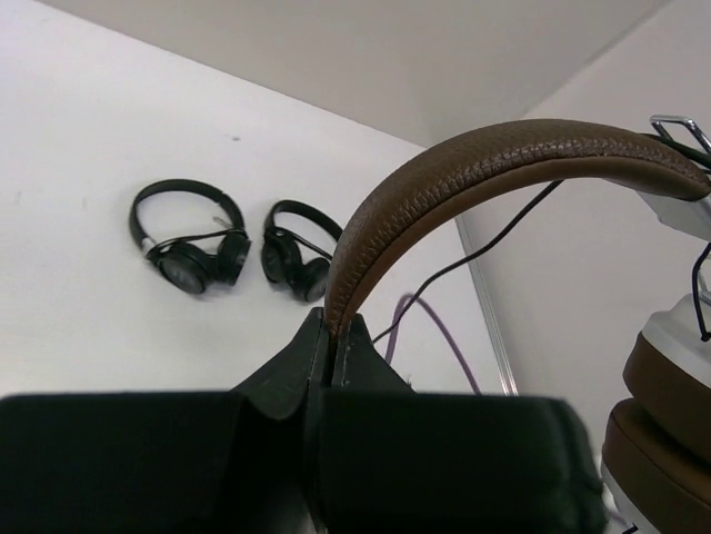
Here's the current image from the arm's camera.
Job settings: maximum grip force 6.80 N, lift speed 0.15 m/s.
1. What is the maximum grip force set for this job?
6.80 N
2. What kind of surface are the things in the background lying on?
They are lying on a plain white, flat surface.
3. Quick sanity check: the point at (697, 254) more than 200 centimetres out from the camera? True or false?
False.
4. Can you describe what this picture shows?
A dark gripper holds brown and silver headphones by their padded band, while two black pairs of headphones lie on a white surface behind them.
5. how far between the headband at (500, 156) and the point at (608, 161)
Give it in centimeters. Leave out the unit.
2.8
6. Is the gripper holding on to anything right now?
Yes, it is gripping the brown, leather-look padded band of a pair of headphones.
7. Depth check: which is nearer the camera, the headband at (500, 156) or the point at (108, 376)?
headband at (500, 156)
